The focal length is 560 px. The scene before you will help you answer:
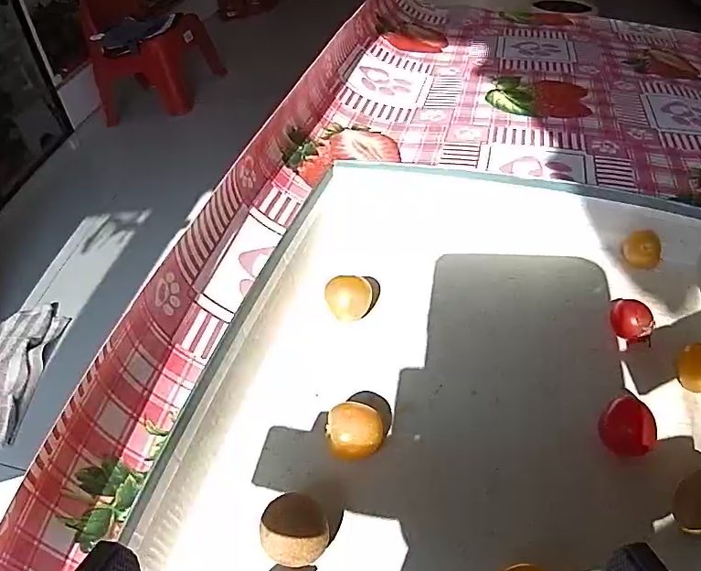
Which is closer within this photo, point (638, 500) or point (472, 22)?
point (638, 500)

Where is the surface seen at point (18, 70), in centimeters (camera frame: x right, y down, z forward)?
(-114.6, -80.2, 163.5)

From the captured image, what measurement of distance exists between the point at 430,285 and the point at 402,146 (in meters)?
0.149

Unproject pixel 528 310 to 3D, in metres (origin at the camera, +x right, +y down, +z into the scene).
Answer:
(0.082, 0.010, 0.252)

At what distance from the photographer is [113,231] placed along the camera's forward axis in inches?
56.87

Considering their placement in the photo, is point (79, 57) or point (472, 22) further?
point (79, 57)

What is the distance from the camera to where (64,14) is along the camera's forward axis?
1.791 meters

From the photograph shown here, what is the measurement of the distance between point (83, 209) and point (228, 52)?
120.3cm

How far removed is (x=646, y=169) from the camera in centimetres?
33.6

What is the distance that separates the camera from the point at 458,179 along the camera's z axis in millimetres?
287

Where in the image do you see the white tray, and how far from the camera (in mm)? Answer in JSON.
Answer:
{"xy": [221, 361], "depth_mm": 219}

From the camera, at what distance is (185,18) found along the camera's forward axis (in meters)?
1.901

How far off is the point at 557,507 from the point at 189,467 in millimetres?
137

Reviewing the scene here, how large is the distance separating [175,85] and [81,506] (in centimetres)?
195.9

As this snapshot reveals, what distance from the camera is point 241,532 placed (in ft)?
0.628

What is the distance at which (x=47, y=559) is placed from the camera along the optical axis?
168mm

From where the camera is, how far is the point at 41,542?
6.62 inches

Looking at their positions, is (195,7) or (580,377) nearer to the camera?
(580,377)
